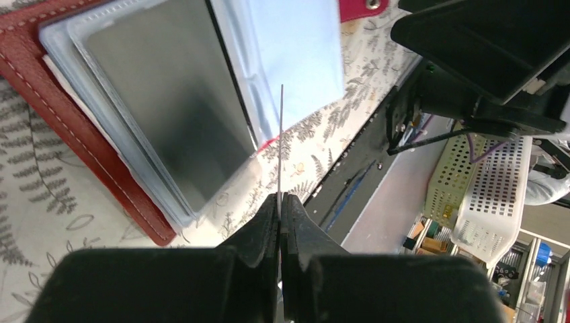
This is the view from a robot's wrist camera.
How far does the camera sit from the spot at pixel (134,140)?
approx. 10.7 centimetres
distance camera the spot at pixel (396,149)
approx. 35.1 centimetres
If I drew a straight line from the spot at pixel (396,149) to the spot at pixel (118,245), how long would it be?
approx. 31.0 centimetres
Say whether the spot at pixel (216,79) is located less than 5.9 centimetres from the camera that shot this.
no
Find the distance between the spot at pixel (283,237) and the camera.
approx. 8.8 centimetres
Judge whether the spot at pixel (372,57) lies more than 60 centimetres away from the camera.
no
